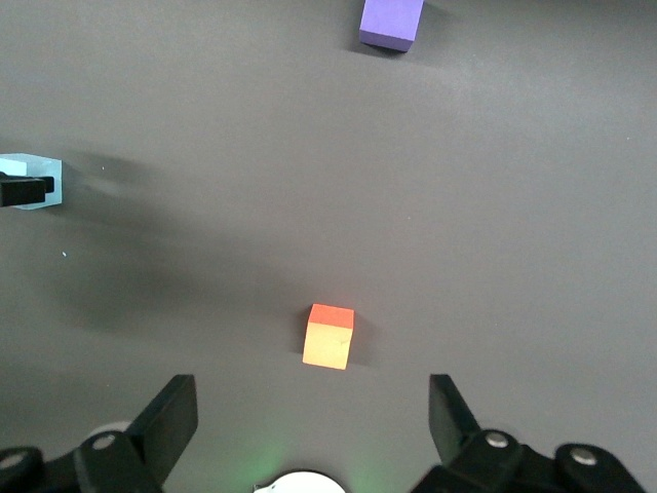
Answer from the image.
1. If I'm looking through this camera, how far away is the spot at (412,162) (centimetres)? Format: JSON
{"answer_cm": 51.6}
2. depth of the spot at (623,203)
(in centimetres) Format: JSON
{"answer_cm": 51.1}
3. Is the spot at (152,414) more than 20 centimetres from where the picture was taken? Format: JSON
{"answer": false}
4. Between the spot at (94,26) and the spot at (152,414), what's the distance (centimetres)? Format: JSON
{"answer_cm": 56.2}
